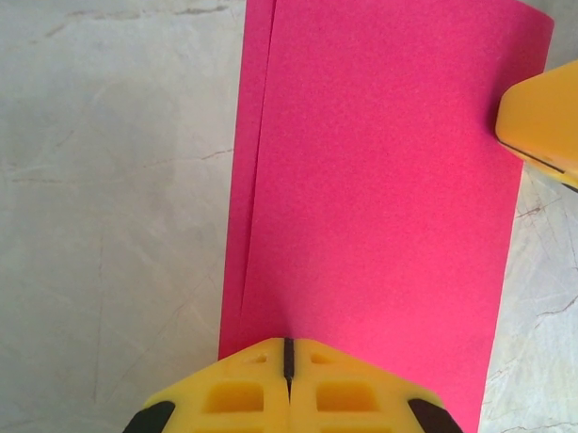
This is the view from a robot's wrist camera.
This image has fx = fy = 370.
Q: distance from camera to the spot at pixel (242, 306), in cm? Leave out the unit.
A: 8.6
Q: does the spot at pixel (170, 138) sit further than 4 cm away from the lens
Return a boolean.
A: true
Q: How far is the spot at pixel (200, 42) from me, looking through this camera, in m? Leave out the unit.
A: 0.072
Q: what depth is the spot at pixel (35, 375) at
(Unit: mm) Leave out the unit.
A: 69
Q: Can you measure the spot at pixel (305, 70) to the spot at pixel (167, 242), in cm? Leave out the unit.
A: 4.8
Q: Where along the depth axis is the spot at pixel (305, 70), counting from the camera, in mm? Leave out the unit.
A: 82
